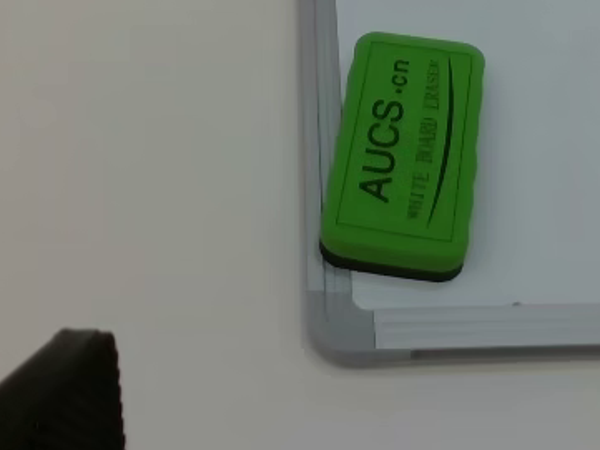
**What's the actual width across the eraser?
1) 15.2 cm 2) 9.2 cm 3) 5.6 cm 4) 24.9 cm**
3) 5.6 cm

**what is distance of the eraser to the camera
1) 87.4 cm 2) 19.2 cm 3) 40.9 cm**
3) 40.9 cm

